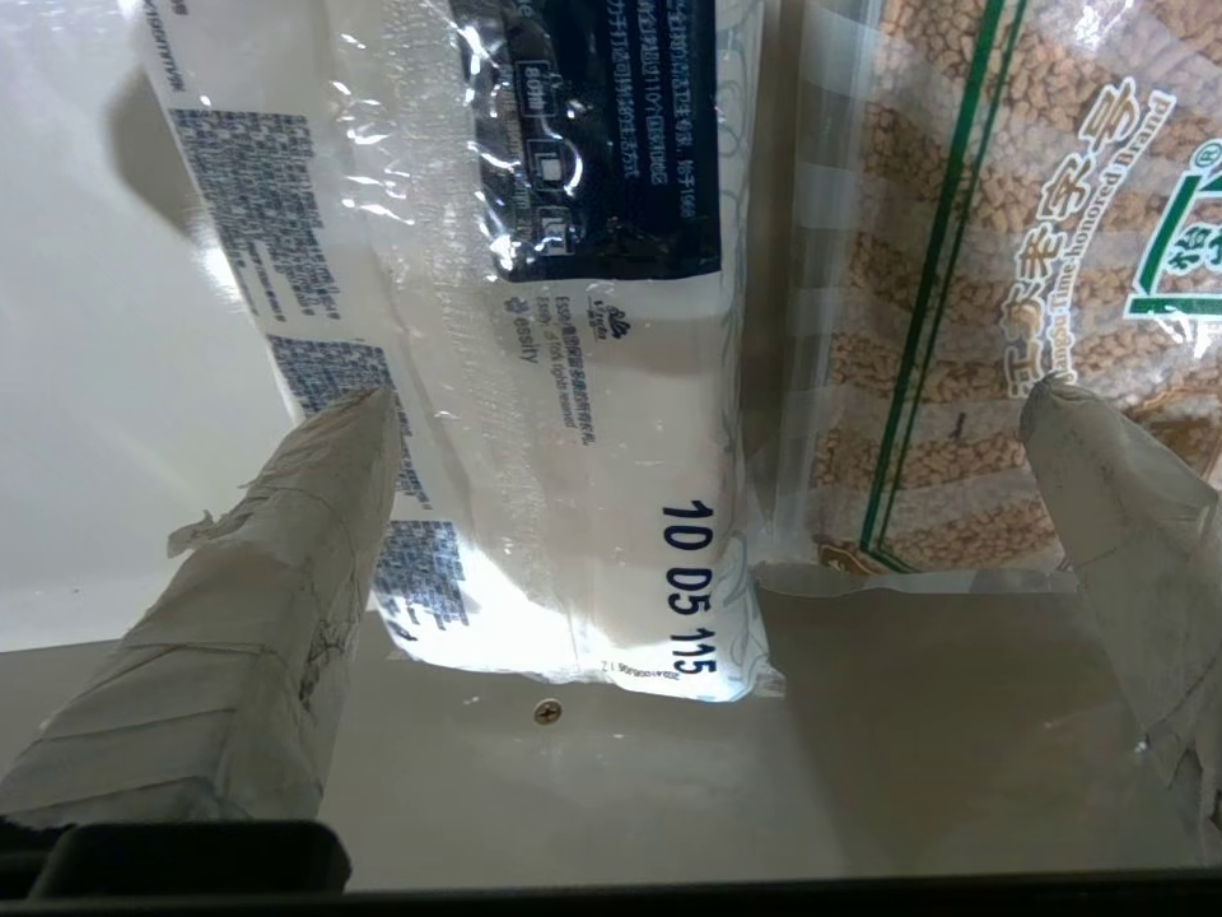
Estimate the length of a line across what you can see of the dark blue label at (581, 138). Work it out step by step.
True size ≈ 3.4 cm
Opposite edges: (478, 142), (716, 135)
Size in the image = sqrt((716 - 478)^2 + (142 - 135)^2) = 238 px
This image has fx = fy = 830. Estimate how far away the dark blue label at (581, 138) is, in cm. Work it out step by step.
Distance from the camera = focal length * true size / size in the image = 830 * 3.4 / 238 = 11.9 cm
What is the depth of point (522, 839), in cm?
20.2
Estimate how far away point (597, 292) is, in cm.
13.1
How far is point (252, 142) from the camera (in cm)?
12.1
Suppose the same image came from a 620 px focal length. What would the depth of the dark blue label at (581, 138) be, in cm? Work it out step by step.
Distance from the camera = focal length * true size / size in the image = 620 * 3.4 / 238 = 8.9 cm
